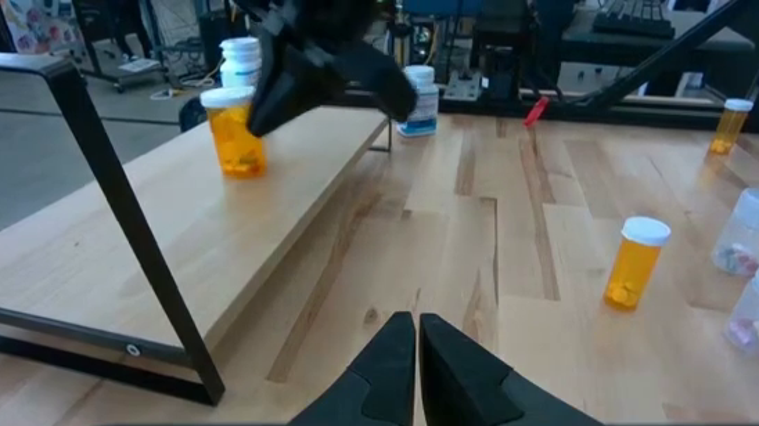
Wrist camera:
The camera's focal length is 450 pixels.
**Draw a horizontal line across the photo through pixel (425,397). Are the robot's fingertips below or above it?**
above

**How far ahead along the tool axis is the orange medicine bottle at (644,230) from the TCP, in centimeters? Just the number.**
21.6

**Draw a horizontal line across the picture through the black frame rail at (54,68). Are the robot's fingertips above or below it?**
below

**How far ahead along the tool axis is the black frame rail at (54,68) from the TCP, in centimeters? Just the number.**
5.4

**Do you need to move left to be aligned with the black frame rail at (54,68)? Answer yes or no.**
yes

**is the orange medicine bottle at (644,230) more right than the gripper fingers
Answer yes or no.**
yes

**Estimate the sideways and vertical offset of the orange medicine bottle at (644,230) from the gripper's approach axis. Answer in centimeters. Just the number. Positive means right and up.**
(18.5, -4.1)

